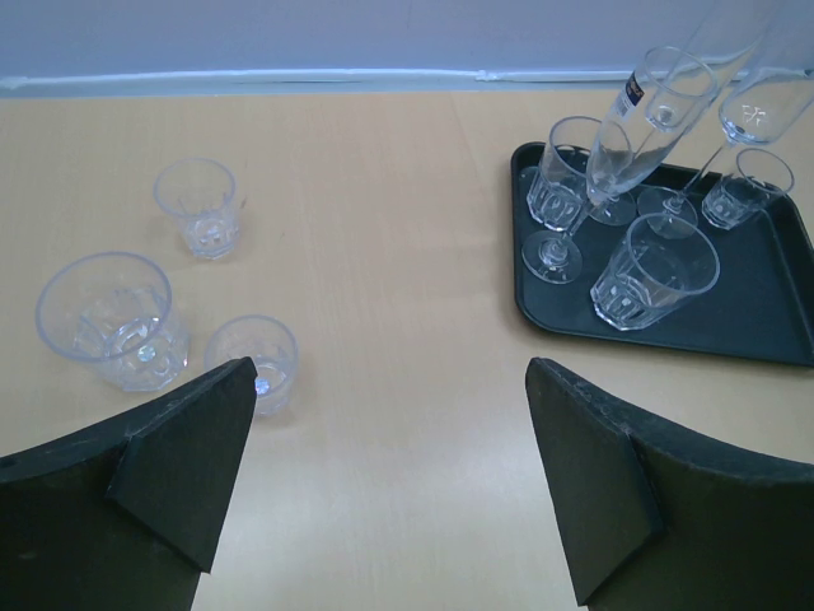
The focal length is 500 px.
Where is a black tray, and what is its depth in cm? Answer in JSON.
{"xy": [756, 315], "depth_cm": 51.5}
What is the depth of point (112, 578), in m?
0.080
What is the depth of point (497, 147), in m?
0.578
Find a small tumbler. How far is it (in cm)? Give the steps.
Position in the image: (193, 190)
Edges: (177, 224), (234, 184)
Span in the image = sqrt((234 - 177)^2 + (224 - 184)^2) = 70 px
True span ≈ 6.0 cm
Depth = focal length * true span / span in the image = 500 * 6.0 / 70 = 42.9 cm
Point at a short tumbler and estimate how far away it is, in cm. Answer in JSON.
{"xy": [108, 317], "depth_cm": 40.8}
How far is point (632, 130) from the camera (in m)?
0.348
